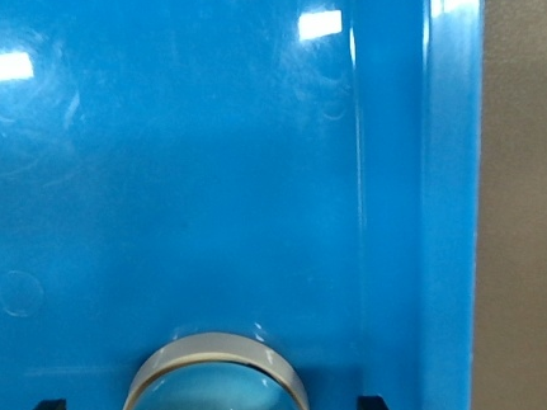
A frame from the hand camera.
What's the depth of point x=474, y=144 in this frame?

0.123 metres from the camera.

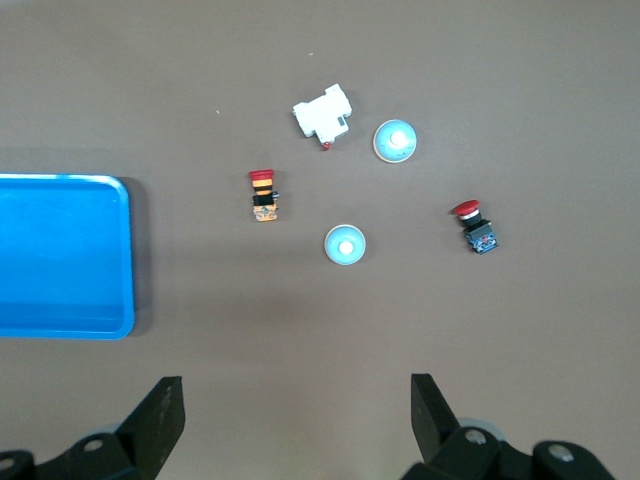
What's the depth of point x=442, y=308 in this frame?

0.626 metres from the camera.

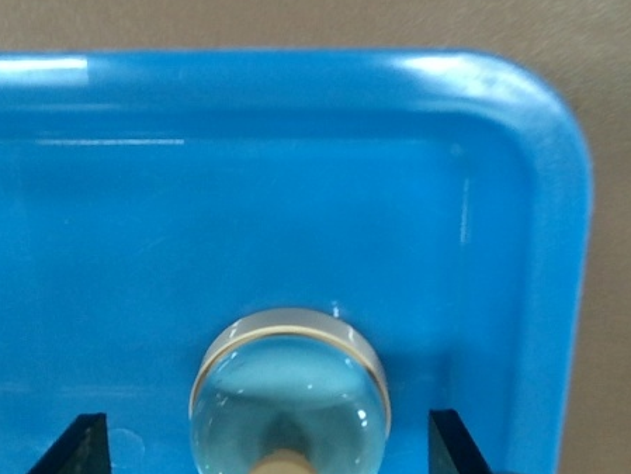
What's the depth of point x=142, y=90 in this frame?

0.126 metres from the camera.

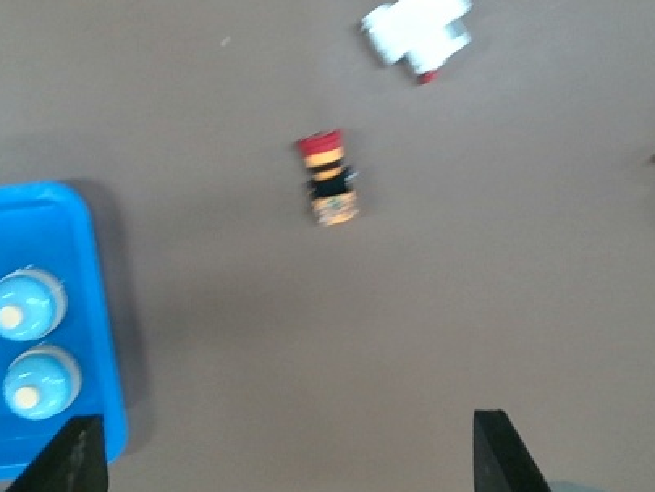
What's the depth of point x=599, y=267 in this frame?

0.572 metres from the camera.

